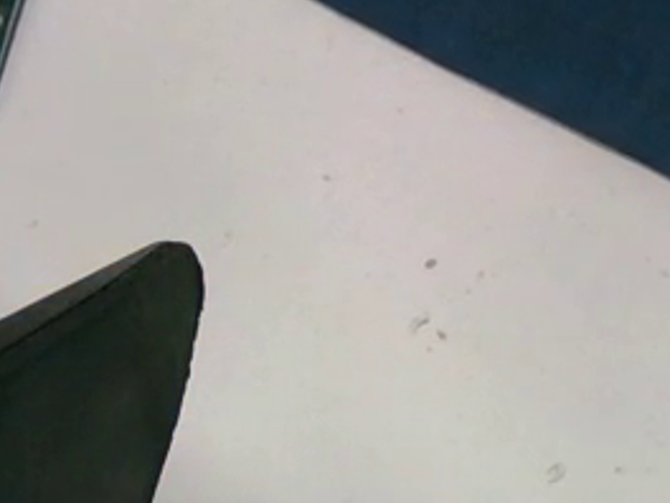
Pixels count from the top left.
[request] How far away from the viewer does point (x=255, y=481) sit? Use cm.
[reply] Around 47.8cm.
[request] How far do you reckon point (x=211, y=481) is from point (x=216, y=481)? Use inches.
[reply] Just about 0.1in.
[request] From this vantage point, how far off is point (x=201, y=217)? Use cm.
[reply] It's roughly 51.9cm from the lens.
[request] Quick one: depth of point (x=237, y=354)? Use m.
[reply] Looks like 0.495m.
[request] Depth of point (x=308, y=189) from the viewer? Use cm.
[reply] It's about 49.8cm away.
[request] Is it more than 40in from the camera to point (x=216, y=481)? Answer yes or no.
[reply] no
